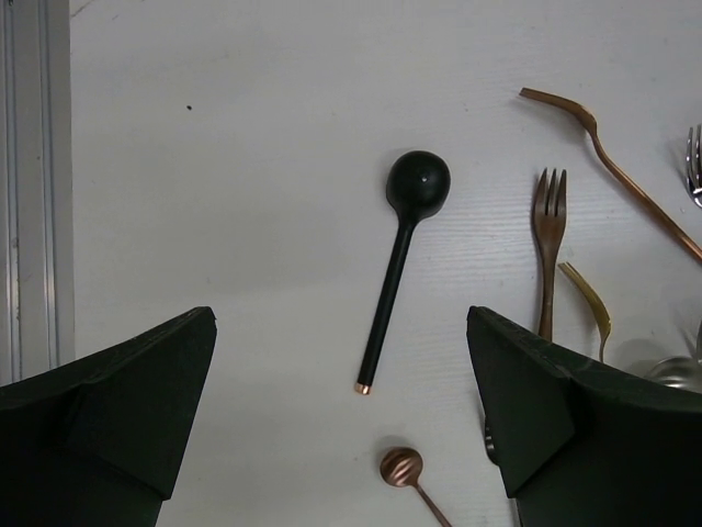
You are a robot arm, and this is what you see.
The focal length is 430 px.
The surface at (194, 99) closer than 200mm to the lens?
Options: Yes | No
No
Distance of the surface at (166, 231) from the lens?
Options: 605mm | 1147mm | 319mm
319mm
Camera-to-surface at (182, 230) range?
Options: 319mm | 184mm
319mm
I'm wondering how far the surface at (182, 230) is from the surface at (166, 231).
13mm
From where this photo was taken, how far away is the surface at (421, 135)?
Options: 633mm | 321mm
321mm
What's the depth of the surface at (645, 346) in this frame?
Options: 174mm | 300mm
300mm
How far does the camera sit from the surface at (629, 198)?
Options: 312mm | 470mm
312mm
